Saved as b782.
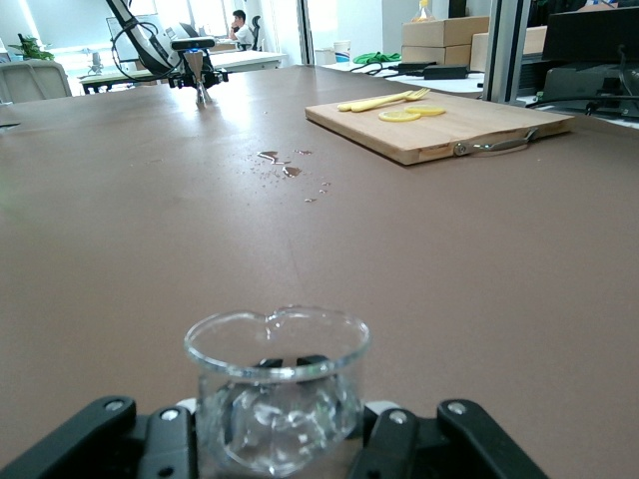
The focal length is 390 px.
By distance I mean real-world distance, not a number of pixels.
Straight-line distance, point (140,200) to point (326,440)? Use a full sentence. Point (140,200) and point (326,440) sit about 36.4 centimetres from each other.
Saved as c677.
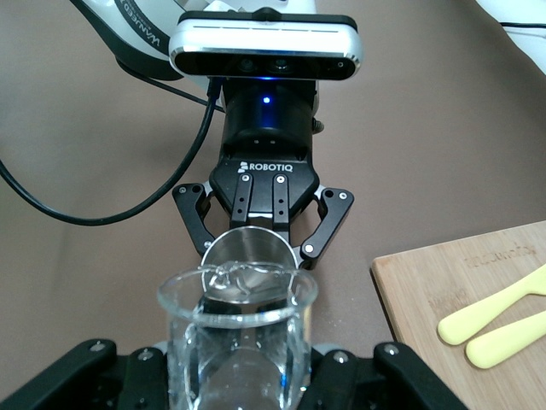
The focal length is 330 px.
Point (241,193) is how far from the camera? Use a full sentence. Relative to the camera, point (241,193) sits at a depth of 22.2 centimetres.
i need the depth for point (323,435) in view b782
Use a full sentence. Point (323,435) in view b782 lies at roughly 10.3 centimetres from the camera.
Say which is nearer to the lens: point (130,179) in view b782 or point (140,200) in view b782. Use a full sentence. In the comparison between point (130,179) in view b782 and point (140,200) in view b782, the closer to the camera is point (140,200) in view b782.
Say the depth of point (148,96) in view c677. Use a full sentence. The z-distance from the camera to point (148,96) in view c677 is 53.8 centimetres.
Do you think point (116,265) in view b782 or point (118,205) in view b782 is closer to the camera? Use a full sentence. Between point (116,265) in view b782 and point (118,205) in view b782, the one closer to the camera is point (116,265) in view b782.
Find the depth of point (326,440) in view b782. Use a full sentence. Looking through the camera, point (326,440) in view b782 is about 10.0 centimetres away.
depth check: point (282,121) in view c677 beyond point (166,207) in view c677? nope
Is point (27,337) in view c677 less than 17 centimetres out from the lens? nope
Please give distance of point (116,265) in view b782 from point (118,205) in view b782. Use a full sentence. In the real scene, point (116,265) in view b782 and point (118,205) in view b782 are separated by 13.5 centimetres, point to point.
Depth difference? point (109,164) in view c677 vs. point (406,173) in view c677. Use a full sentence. Relative to the camera, point (109,164) in view c677 is deeper than point (406,173) in view c677 by 6.1 centimetres.
